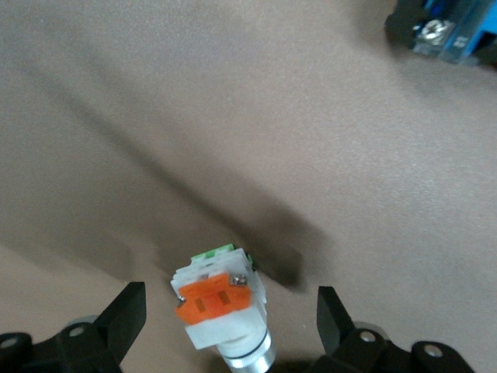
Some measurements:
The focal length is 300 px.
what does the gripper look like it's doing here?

Picking up or placing a small component

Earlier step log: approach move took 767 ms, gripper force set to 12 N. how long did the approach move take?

The approach move took 767 ms.

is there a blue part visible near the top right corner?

Yes, a partly cut-off blue part is at the top right.

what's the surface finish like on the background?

It's a plain greyish-beige surface with a fine, slightly grainy look.

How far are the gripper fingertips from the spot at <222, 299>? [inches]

approx. 1.4 in

